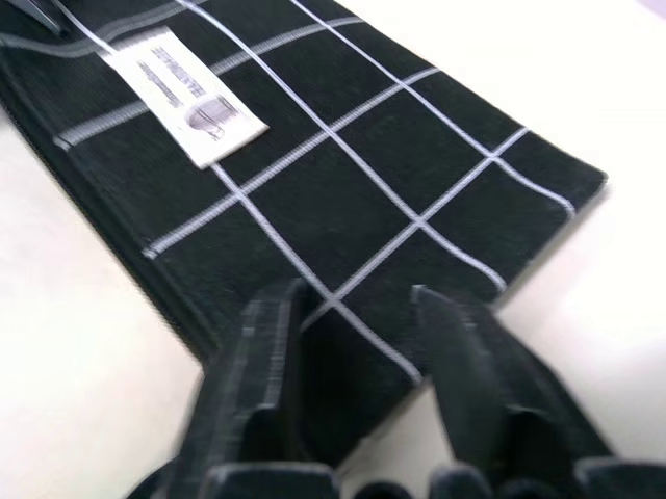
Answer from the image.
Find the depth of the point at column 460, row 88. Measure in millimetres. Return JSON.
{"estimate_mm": 146}

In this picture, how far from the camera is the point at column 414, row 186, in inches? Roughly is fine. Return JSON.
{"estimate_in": 5}

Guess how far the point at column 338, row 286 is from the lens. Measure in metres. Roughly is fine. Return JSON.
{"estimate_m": 0.11}

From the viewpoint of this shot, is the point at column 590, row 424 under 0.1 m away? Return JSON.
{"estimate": true}

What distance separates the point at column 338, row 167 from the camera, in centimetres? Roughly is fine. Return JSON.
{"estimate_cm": 13}

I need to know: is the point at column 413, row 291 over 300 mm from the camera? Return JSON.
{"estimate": false}

